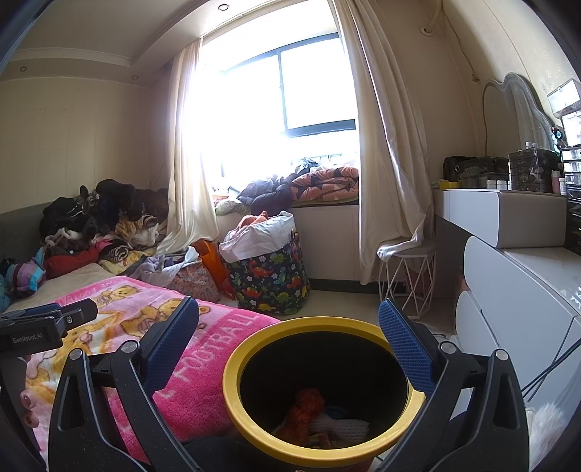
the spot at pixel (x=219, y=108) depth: 97.9 in
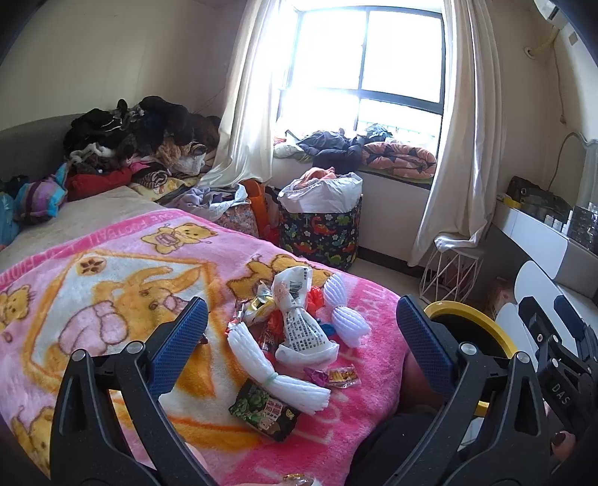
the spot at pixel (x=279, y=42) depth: 59.9 in
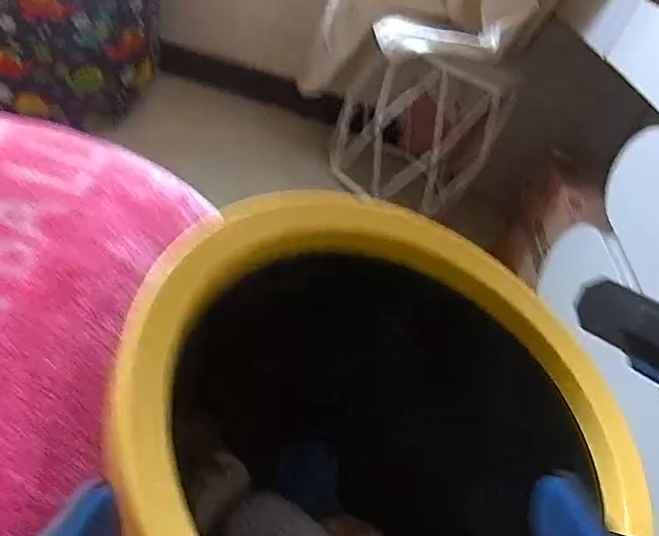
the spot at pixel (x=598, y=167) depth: 49.1 in
